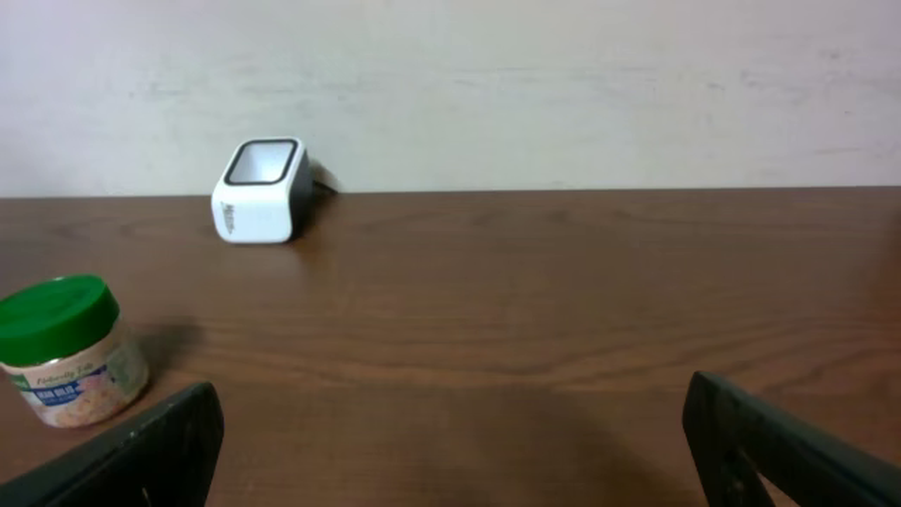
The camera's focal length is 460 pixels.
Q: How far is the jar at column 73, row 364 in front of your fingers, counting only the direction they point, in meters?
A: Around 0.151 meters
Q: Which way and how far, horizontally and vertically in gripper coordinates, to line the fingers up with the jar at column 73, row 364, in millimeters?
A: Left by 230 millimeters, down by 107 millimeters
